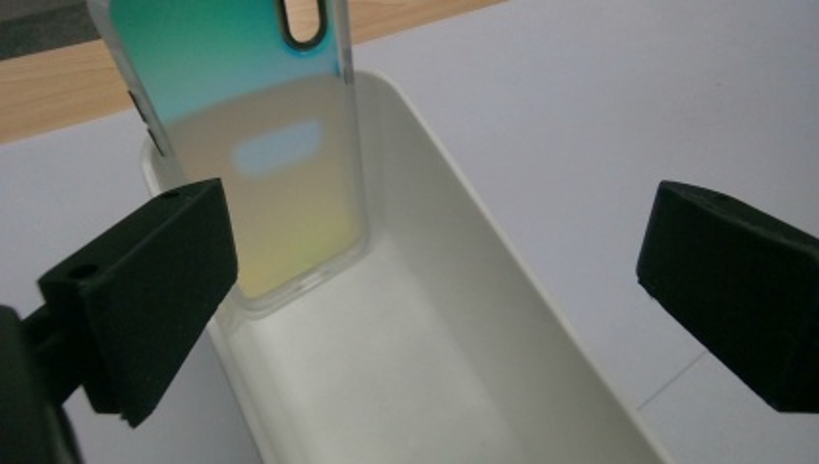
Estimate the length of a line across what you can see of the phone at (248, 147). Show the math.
Real span ≈ 8.4 cm
Endpoints: (152, 157), (356, 137)
Apparent span = √((356 - 152)² + (157 - 137)²) = 205 px
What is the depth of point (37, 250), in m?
0.210
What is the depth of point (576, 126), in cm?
30.7
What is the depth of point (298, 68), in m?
0.153
